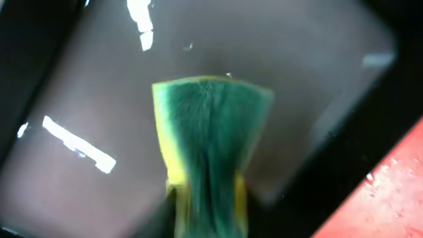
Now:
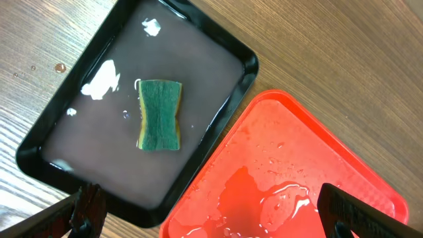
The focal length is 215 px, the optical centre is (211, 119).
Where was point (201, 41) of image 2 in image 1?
out of view
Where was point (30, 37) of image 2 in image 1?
out of view
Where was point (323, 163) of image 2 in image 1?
out of view
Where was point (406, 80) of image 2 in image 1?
out of view
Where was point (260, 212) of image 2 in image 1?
out of view
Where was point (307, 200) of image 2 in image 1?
out of view
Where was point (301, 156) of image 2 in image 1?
out of view
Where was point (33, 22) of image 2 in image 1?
out of view
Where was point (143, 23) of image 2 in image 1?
out of view
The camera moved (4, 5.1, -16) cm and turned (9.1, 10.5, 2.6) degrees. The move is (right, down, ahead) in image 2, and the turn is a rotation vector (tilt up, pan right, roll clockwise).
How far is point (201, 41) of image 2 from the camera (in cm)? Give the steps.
Same point in image 1: out of view, so can't triangulate
Depth ≈ 30.2 cm
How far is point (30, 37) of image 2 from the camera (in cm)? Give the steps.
Same point in image 1: out of view, so can't triangulate
Depth ≈ 25.8 cm
